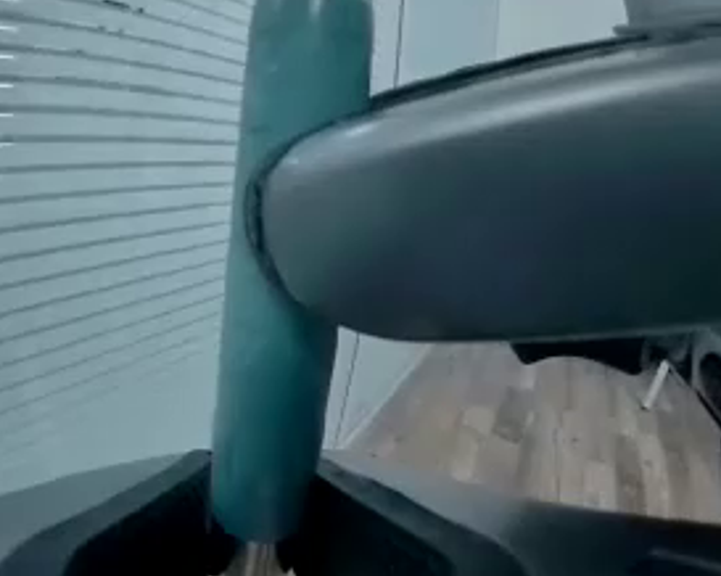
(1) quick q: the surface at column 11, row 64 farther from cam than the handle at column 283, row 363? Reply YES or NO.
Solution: YES
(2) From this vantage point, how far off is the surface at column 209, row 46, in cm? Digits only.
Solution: 33.9
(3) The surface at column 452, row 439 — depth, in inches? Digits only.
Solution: 46.8
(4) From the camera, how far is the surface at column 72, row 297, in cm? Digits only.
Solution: 28.1
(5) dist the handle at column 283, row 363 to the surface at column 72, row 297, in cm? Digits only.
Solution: 30.3
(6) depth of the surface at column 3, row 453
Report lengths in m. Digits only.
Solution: 0.247
